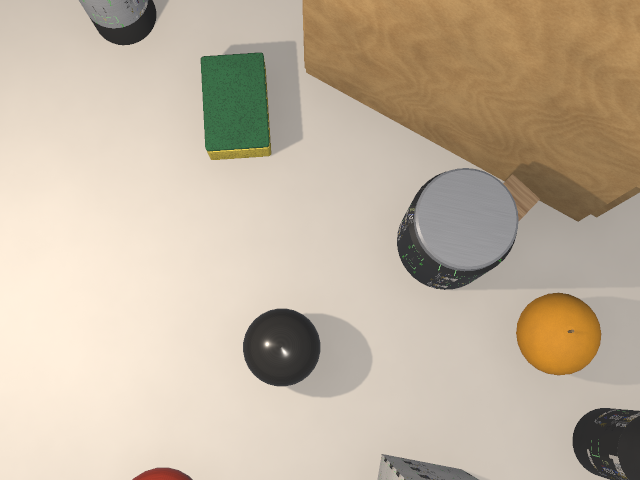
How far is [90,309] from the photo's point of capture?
0.78m

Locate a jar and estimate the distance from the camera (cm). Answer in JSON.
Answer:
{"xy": [457, 228], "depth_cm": 66.5}

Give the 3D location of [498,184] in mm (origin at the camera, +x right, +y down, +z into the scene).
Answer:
(139, -43, 671)

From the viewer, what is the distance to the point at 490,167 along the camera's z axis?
2.569ft

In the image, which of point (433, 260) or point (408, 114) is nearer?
point (433, 260)

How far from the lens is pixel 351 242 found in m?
0.79

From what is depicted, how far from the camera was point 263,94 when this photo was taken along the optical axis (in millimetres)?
771

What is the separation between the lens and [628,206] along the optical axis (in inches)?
31.29

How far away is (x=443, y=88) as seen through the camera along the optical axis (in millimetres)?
673

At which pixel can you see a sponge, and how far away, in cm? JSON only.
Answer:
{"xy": [235, 106], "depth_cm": 76.9}

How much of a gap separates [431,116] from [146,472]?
1.264ft

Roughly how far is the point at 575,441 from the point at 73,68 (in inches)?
22.50

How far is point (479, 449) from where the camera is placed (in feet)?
2.49

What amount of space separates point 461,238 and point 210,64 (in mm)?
283

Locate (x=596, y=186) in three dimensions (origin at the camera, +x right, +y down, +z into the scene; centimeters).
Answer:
(22.2, -4.3, 69.0)

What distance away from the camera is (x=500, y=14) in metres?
0.52

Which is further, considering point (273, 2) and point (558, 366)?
point (273, 2)

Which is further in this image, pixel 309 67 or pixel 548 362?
pixel 309 67

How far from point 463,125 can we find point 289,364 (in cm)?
24.7
